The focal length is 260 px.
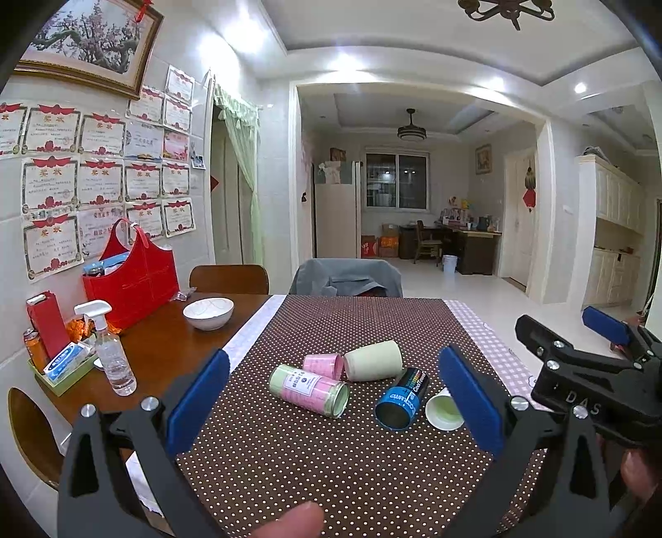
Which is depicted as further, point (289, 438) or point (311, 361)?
point (311, 361)

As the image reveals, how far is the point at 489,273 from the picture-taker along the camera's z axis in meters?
3.691

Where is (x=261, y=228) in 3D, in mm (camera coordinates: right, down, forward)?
(-733, -494, 2553)

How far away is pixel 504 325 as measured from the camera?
6.737ft

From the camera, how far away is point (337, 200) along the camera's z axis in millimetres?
3994

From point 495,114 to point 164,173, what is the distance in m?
4.059

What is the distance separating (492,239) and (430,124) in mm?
2383

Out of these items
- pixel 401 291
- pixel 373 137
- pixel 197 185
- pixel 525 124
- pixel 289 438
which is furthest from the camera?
pixel 373 137

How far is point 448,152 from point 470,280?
2.877 m

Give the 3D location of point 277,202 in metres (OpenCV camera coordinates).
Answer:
(-0.559, -0.759, 2.506)

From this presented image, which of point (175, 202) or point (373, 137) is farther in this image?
point (373, 137)

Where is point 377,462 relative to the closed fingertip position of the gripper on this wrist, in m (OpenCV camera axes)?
(0.064, 0.228, 0.156)

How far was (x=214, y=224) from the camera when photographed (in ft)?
7.871

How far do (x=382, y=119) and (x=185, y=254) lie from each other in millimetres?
4154

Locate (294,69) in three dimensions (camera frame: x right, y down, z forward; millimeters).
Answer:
(-398, -2188, 2028)

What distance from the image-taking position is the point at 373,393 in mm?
441

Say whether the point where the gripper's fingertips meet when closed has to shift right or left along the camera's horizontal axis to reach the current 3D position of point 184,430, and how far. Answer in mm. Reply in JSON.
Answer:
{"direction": "left", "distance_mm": 51}

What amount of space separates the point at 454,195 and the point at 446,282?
2.407m

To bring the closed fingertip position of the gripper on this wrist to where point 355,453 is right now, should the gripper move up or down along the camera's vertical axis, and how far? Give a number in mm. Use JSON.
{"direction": "down", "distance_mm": 222}

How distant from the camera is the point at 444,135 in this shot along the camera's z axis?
4.276 metres

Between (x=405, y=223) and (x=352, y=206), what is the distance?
5.211 ft

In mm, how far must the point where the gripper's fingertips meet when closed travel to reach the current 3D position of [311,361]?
376

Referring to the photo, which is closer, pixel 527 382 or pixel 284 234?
pixel 527 382

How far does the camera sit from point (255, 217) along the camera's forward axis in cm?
244.5

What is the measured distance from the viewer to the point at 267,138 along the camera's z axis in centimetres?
235.8

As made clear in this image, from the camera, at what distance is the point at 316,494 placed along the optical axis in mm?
237

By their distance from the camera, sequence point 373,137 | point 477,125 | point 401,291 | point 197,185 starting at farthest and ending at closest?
1. point 373,137
2. point 477,125
3. point 197,185
4. point 401,291
